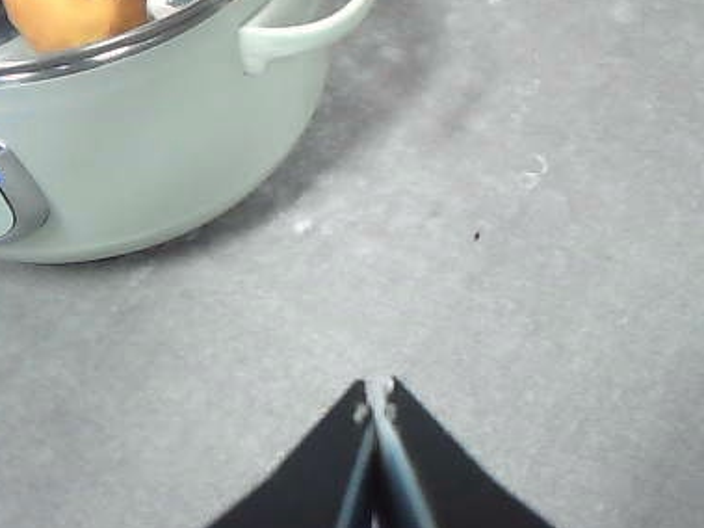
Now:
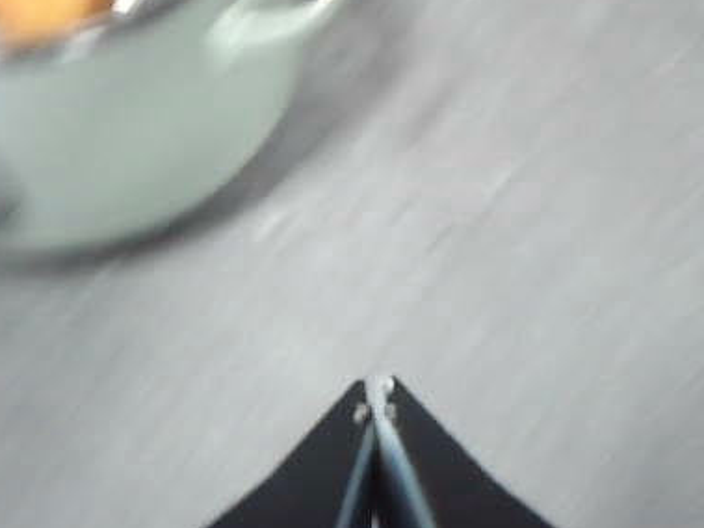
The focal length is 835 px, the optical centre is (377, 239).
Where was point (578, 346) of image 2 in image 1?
[615, 349]
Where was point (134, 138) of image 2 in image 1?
[163, 145]
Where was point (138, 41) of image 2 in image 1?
[165, 48]
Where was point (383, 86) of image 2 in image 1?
[411, 89]
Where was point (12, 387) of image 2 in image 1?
[45, 397]
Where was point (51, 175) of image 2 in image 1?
[81, 184]
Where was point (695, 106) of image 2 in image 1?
out of view
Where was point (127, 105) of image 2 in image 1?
[155, 111]
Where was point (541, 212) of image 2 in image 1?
[574, 213]
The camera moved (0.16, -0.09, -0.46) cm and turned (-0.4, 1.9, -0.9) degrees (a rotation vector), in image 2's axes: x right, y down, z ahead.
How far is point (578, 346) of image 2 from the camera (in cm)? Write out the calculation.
Same point in image 1: (615, 349)
Lens distortion: small
Corrected for the turn = (615, 349) rotated by (0.4, -1.9, 0.9) degrees = (583, 346)
Shift in x = 583 - 578 = 5 px, too small to triangulate
Estimated depth: about 39.0 cm
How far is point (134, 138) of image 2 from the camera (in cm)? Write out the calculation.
Same point in image 1: (163, 145)
Lens distortion: small
Corrected for the turn = (163, 145) rotated by (0.4, -1.9, 0.9) degrees = (135, 135)
Shift in y = 135 - 138 = -3 px, too small to triangulate
Estimated depth: about 33.2 cm
